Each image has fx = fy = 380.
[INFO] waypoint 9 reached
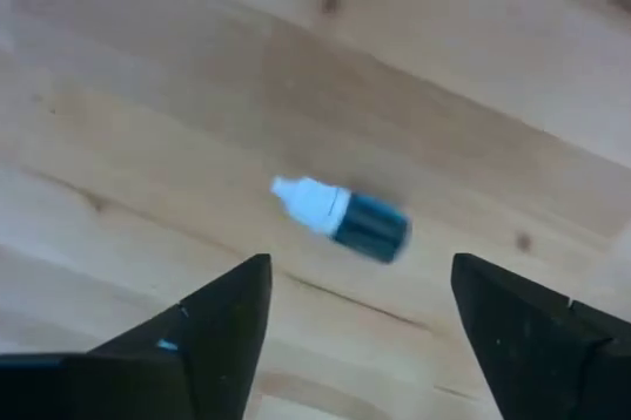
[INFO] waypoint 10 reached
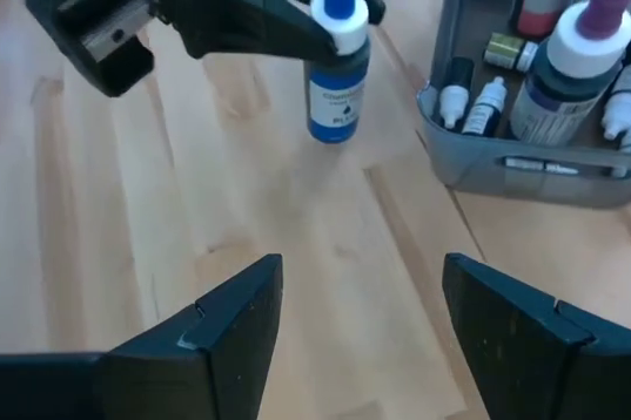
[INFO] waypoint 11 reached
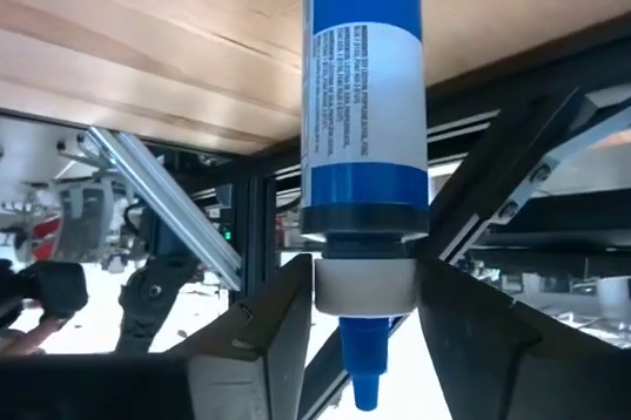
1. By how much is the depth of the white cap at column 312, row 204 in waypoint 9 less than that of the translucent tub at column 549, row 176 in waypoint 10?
5.6 centimeters
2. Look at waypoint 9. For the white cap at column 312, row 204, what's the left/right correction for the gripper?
1.9 centimeters to the left
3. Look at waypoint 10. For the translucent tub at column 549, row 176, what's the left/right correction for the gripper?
9.7 centimeters to the right
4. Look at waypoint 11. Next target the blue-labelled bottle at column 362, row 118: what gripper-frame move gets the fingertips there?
0.4 centimeters to the left, then 4.4 centimeters up, then 0.0 centimeters forward
